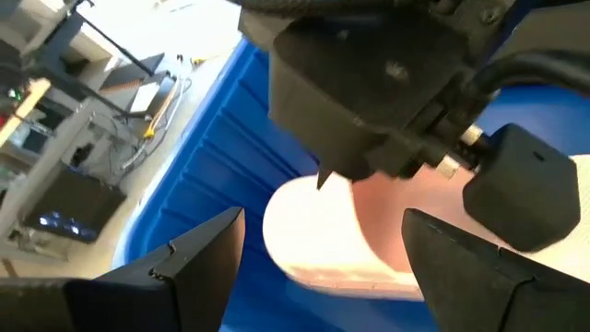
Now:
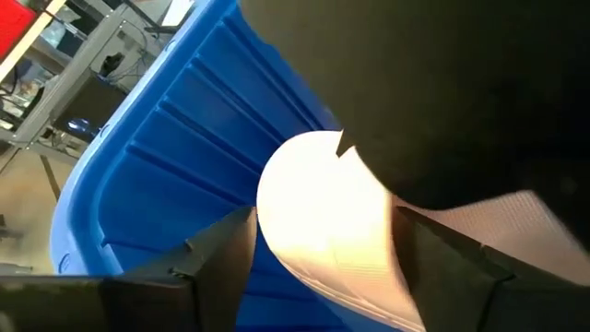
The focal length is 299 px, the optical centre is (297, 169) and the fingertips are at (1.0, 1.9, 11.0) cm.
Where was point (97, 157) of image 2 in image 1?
[139, 222]
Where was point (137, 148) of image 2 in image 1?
[169, 211]
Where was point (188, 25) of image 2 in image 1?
[198, 116]
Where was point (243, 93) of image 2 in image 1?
[238, 158]
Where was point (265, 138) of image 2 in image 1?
[260, 190]
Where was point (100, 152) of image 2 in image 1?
[141, 218]
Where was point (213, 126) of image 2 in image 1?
[220, 186]
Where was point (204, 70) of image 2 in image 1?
[210, 146]
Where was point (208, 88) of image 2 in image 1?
[215, 158]
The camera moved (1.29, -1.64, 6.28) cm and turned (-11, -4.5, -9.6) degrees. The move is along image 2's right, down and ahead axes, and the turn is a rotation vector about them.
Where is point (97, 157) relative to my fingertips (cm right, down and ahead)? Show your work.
Match in image 1: (139, 222)
Lens distortion: small
Corrected for the turn = (139, 222) rotated by (11, 4.5, 9.6) degrees = (167, 140)
Shift in x = 167 − 97 = 70 px
Pixels from centre = 167 − 297 = -130 px
Depth = (focal length × move right − pixels from centre × move ahead) ÷ shift = (299 × 1.29 − (-130) × 6.28) ÷ 70 = (385.71 − (-816.4)) ÷ 70 = 1202.11 ÷ 70 = 17.2 cm
Right of the camera ≈ -11.7 cm
Down from the camera ≈ -0.7 cm
From the fingertips = (right, down, depth) − fingertips = (-11.7, -0.7, 17.2) − (1.0, 1.9, 11.0) = (-12.7, -2.6, 6.2) cm
Would closing now pinch that exact spot? no
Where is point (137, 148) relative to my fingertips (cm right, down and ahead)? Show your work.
Match in image 1: (169, 211)
Lens distortion: small
Corrected for the turn = (169, 211) rotated by (11, 4.5, 9.6) degrees = (196, 134)
Shift in x = 196 − 137 = 59 px
Pixels from centre = 196 − 297 = -101 px
Depth = (focal length × move right − pixels from centre × move ahead) ÷ shift = (299 × 1.29 − (-101) × 6.28) ÷ 59 = (385.71 − (-634.28)) ÷ 59 = 1019.99 ÷ 59 = 17.3 cm
Right of the camera = (x − centre x) × depth ÷ focal length = (137 − 297) × 17.3 ÷ 299 = -9.3 cm
Down from the camera = (y − centre y) × depth ÷ focal length = (148 − 169) × 17.3 ÷ 299 = -1.2 cm
From the fingertips = (right, down, depth) − fingertips = (-9.3, -1.2, 17.3) − (1.0, 1.9, 11.0) = (-10.3, -3.1, 6.3) cm
Would closing now pinch that exact spot? no
